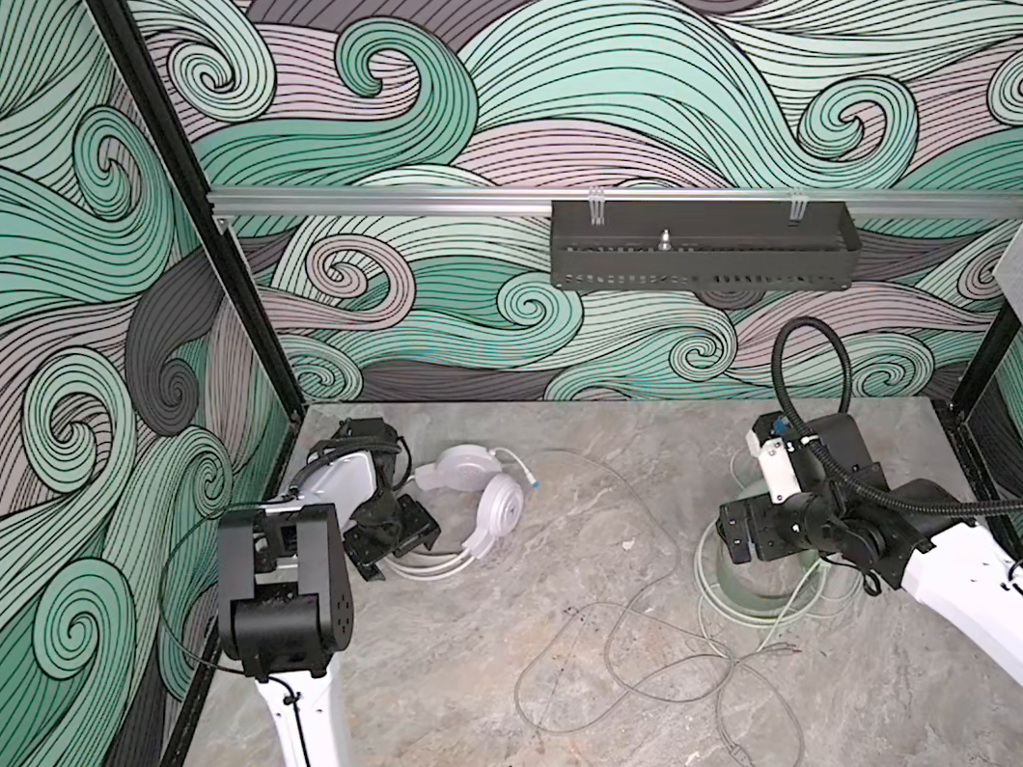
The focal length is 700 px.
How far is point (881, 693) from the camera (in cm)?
90.7
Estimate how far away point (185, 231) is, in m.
0.975
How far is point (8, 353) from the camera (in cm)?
67.3
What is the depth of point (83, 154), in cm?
77.9
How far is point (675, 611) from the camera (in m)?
0.988
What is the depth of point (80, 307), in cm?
76.8
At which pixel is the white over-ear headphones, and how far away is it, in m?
(466, 468), 1.069 m
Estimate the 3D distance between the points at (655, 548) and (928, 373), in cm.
61.8
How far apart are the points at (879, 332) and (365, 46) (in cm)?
87.8
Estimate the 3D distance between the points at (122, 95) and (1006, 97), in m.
1.095
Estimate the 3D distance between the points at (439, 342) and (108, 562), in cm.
59.1
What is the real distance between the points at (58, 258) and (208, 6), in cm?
34.4
